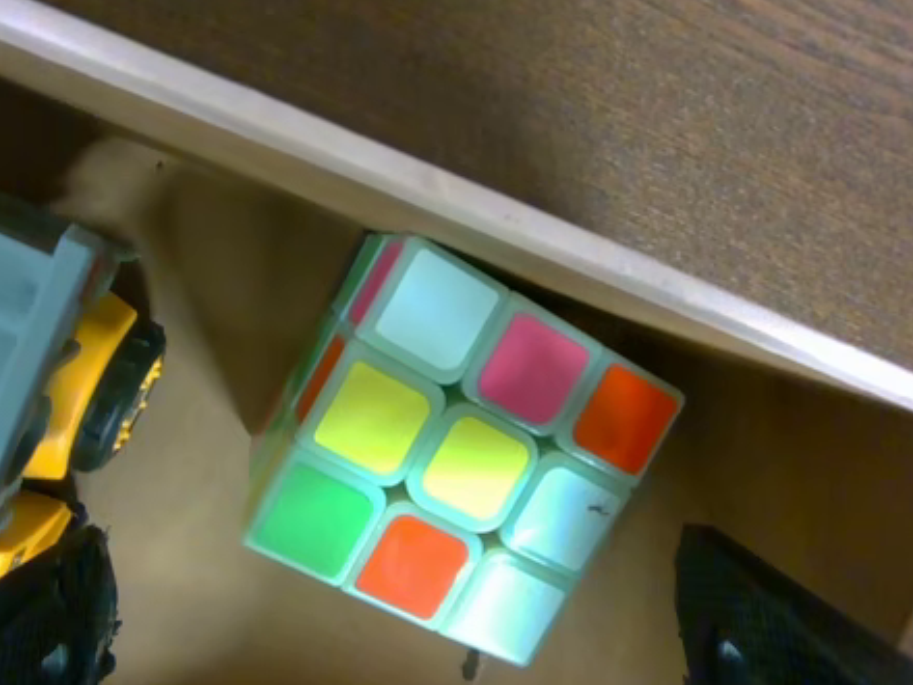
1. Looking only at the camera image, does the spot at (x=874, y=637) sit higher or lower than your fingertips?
lower
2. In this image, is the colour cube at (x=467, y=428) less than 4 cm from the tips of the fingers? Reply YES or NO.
YES
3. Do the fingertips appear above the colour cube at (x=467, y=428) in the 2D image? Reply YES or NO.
NO
